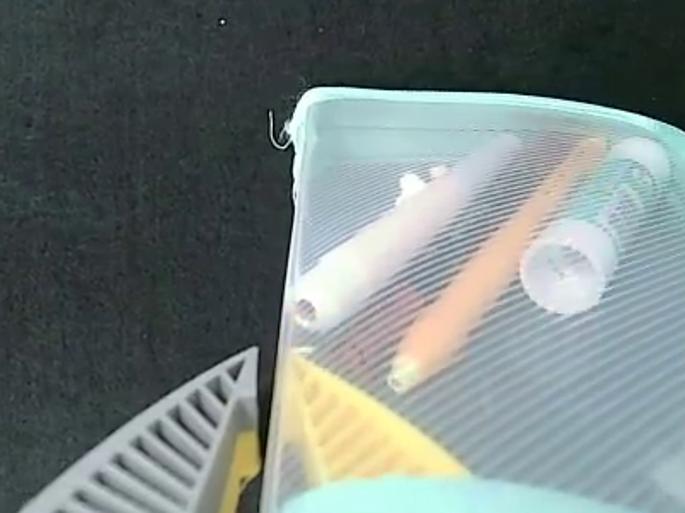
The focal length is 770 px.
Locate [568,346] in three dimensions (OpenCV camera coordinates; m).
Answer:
(0.060, 0.024, 0.208)

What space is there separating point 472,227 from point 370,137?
4.3cm

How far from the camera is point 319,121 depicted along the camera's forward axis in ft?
0.806

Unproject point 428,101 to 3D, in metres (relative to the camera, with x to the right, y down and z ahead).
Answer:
(0.026, -0.048, 0.239)

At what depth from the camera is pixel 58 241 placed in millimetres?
260

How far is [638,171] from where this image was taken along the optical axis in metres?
0.243

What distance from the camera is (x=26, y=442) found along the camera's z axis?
0.263 meters

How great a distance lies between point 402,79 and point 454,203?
5.3cm

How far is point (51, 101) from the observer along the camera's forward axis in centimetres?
25.7

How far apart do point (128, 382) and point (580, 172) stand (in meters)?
0.163

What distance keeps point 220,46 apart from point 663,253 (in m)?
0.153

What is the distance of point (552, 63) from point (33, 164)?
17.8 centimetres

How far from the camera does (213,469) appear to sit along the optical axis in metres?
0.107

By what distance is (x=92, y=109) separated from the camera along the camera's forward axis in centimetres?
25.8

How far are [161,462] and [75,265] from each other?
0.171m

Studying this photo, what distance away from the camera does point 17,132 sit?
25.7 centimetres

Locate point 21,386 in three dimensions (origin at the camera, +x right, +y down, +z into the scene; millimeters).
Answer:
(-110, 44, 262)

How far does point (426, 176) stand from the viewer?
0.239m
